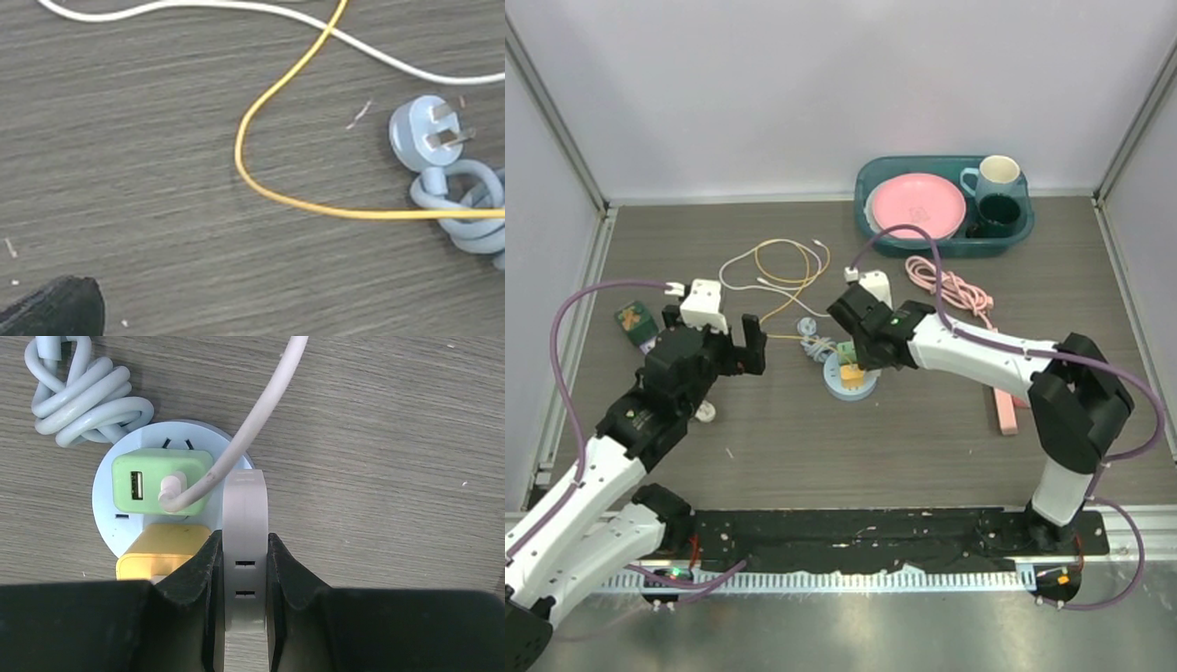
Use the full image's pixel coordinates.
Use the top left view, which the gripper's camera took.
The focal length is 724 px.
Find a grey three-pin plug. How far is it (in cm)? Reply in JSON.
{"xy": [432, 131], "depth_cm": 35.1}
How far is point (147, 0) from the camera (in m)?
0.399
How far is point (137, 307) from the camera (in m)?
0.337
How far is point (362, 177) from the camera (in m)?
0.372
